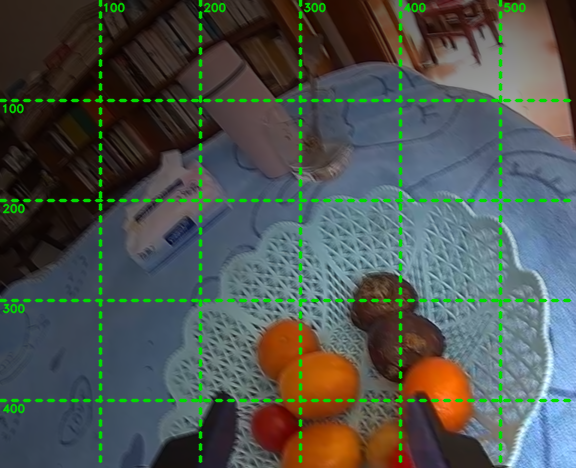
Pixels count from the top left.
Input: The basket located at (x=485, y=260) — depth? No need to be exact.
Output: about 19 centimetres
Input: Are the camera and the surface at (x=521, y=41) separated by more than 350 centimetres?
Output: no
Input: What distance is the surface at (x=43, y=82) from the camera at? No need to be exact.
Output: about 158 centimetres
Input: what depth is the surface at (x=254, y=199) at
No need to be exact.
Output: about 44 centimetres
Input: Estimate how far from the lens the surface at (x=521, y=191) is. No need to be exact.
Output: about 23 centimetres
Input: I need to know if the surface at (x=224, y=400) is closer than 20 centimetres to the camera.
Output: yes
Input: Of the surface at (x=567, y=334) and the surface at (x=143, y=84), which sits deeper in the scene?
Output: the surface at (x=143, y=84)
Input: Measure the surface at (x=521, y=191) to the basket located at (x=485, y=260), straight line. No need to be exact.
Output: about 8 centimetres
